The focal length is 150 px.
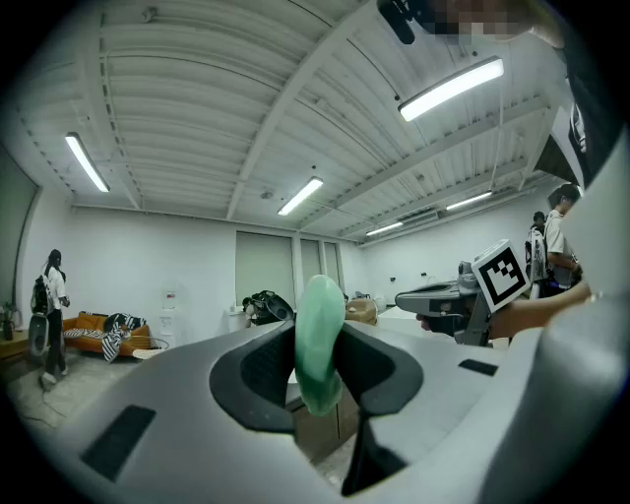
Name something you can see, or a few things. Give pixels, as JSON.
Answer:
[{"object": "soap", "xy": [320, 339]}]

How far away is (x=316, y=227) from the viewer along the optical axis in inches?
170.84

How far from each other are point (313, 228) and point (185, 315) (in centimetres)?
369.2

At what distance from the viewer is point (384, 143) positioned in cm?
158.1

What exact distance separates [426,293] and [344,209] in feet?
11.250

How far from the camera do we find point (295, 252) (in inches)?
158.43

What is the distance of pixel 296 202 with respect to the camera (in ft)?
7.628

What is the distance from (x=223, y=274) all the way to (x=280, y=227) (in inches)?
67.04

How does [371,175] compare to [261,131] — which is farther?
[371,175]

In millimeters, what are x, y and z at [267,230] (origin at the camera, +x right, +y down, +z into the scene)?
(-1179, -492, 3670)

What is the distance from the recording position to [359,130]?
55.62 inches

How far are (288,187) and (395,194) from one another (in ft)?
7.293

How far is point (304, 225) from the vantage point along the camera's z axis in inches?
149.70

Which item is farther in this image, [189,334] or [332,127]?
[189,334]

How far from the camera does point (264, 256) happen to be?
354.7 centimetres

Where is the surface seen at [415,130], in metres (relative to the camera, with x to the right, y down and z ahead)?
(1.266, -1.484, 1.318)

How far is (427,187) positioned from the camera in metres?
2.535

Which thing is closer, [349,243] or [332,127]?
[332,127]
